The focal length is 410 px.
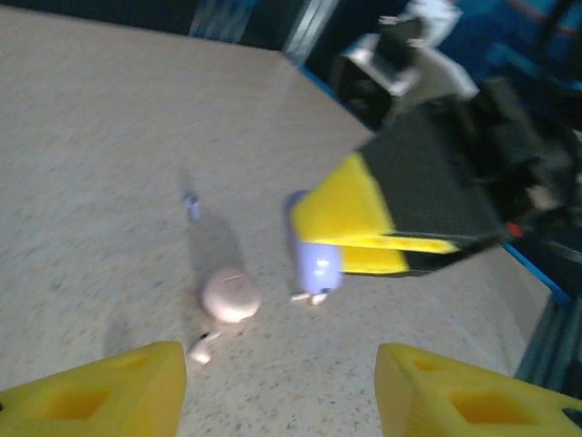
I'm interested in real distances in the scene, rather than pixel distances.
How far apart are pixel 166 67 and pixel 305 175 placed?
0.262m

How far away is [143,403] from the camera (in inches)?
2.57

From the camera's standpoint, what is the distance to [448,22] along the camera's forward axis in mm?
211

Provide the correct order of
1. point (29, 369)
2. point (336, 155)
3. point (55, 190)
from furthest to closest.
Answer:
point (336, 155) > point (55, 190) > point (29, 369)

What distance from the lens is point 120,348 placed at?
0.263m

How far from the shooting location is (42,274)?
0.272 m

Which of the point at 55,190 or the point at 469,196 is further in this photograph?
the point at 55,190

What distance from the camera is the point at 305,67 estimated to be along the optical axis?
3.082ft

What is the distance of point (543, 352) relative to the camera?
0.539 metres

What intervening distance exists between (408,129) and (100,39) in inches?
21.39

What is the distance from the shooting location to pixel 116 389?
6.7 centimetres

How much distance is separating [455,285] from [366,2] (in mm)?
598

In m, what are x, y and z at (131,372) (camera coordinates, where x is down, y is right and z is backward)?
(0.028, -0.029, -0.073)

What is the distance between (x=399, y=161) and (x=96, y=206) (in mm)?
273

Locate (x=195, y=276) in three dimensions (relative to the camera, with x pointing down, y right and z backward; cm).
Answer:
(4.8, -7.9, -33.7)

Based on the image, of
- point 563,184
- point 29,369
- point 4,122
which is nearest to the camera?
point 563,184

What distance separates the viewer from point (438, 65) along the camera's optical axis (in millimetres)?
207

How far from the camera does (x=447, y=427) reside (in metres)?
0.058

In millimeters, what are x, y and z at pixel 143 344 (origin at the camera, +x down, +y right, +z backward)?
(85, -100, -272)

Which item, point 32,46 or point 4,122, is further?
point 32,46

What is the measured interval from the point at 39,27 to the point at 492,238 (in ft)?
1.889

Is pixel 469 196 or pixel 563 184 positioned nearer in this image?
pixel 469 196

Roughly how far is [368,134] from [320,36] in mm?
282
